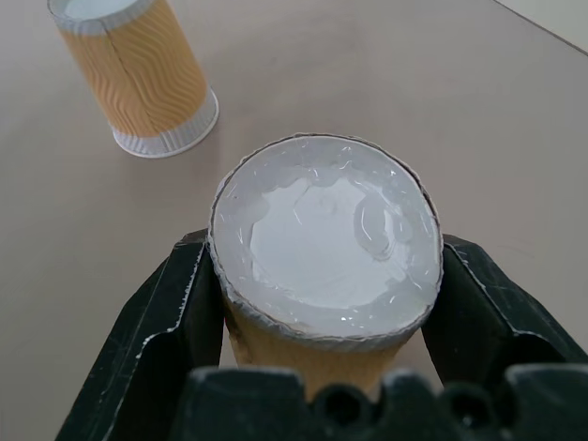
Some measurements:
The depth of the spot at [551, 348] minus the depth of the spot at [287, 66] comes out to -21 centimeters.
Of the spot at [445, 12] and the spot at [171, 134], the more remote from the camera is the spot at [445, 12].
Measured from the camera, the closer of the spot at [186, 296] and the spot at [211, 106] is the spot at [186, 296].
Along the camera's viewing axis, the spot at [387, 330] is 7 centimeters out.
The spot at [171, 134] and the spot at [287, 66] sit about 10 centimeters from each other.
